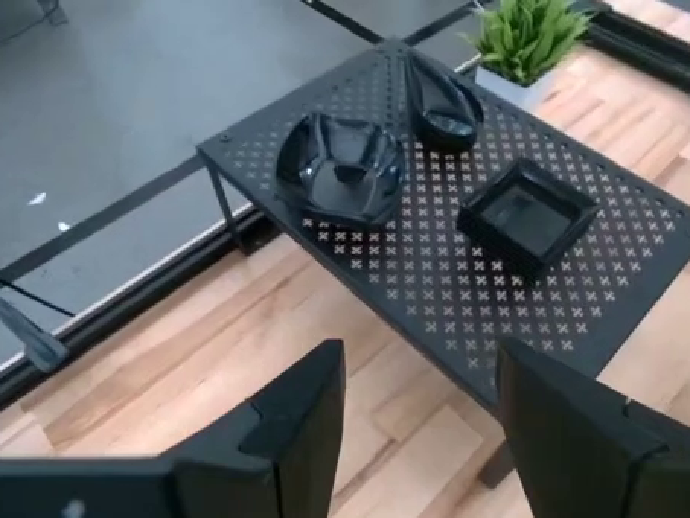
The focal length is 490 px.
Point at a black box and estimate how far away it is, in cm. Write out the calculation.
Position in the image: (524, 218)
Opposite edges: (483, 186), (569, 246)
Size in pixels = √((569 - 483)² + (246 - 186)²) = 105 px
Physical size ≈ 6.4 cm
Distance = focal length · physical size / size in pixels = 490 · 6.4 / 105 = 29.9 cm
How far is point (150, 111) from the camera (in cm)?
187.7
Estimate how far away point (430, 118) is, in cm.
36.1
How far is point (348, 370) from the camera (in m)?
0.423
